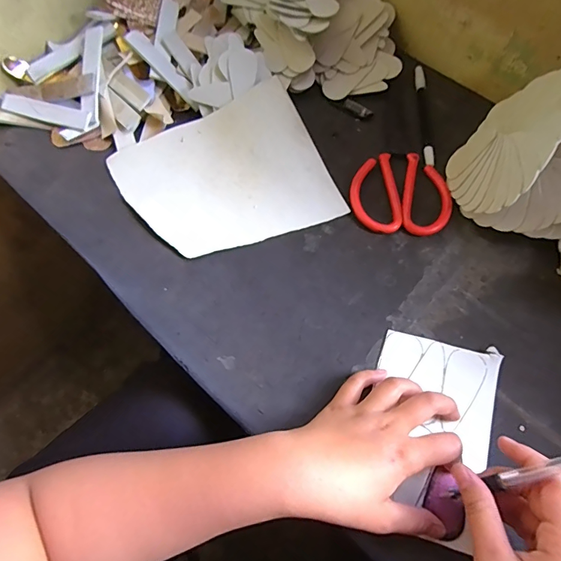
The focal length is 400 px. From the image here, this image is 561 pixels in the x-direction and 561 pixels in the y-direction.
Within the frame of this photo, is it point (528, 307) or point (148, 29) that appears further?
point (148, 29)

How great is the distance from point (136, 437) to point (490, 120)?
45.4cm

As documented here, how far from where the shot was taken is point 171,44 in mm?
455

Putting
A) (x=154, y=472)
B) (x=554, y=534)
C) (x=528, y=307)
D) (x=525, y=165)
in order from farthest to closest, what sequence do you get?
(x=528, y=307), (x=525, y=165), (x=154, y=472), (x=554, y=534)

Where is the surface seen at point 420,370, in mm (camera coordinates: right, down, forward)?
(120, 77, 346)

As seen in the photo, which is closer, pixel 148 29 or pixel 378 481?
pixel 378 481

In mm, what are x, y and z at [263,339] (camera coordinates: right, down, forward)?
(-15, 51, 351)

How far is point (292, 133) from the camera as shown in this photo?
0.42 metres

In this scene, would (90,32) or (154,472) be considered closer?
(154,472)

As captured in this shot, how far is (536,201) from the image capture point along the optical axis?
1.182 ft

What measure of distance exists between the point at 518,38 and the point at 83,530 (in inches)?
22.52

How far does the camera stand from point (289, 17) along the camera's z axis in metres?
0.43

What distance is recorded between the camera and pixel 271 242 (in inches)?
15.22

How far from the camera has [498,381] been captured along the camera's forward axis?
0.34 metres

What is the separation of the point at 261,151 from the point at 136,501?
32.9 centimetres

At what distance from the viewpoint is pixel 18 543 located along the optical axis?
0.819 feet

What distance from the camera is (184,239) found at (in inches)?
14.68

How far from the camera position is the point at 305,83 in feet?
1.53

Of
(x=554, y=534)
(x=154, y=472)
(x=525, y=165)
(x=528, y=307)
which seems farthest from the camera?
(x=528, y=307)

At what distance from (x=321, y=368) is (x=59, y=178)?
1.048 feet

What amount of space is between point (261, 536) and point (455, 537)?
519mm

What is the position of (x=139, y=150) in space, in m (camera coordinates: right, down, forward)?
(-0.149, -0.137, 0.428)

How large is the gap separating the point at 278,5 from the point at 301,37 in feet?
0.13
